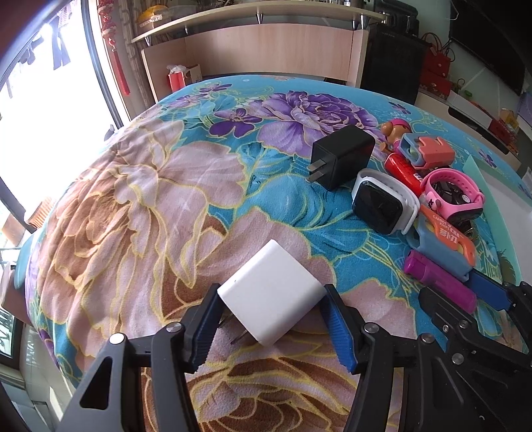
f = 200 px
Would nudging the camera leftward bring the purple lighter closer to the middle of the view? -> No.
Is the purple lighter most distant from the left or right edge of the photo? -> Left.
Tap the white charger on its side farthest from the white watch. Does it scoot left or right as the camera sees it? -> Right.
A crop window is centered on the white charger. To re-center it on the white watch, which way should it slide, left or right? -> Right.
